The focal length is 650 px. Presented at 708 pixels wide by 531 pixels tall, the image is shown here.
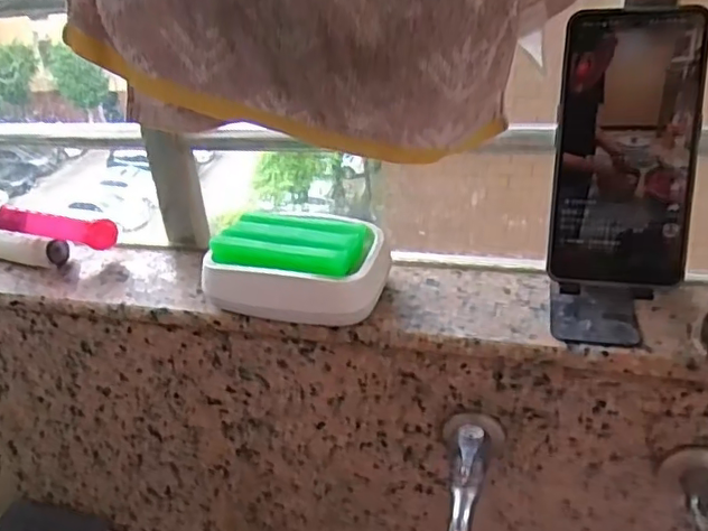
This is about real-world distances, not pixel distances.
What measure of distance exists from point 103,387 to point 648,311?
451 millimetres

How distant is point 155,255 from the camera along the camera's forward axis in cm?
57.5

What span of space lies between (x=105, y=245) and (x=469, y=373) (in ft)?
1.07

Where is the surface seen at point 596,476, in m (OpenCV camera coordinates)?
(0.179, 0.157, 0.506)

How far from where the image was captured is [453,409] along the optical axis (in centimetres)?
49.9

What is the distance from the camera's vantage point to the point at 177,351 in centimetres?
53.4

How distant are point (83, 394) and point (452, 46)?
45.1 cm

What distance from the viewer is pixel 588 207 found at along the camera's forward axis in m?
0.42

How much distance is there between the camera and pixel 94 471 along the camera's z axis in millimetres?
656

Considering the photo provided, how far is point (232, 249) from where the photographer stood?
469mm

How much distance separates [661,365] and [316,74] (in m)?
0.28

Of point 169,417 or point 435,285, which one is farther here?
point 169,417

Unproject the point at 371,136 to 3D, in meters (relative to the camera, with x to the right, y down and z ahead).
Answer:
(0.011, -0.084, 0.426)

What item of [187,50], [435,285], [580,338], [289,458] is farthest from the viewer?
[289,458]

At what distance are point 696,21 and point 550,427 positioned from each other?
10.97 inches

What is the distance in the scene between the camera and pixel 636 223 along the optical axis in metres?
0.41

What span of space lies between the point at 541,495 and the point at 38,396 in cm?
46.1

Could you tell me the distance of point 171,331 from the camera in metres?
0.52

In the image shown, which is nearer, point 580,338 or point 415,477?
point 580,338

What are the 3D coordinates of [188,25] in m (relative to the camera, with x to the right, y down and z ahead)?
(-0.101, -0.147, 0.394)

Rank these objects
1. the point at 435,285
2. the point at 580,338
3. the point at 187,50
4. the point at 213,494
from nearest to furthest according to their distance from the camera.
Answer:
the point at 187,50 < the point at 580,338 < the point at 435,285 < the point at 213,494

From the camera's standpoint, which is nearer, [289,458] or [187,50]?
[187,50]

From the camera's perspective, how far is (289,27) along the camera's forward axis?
39.5cm
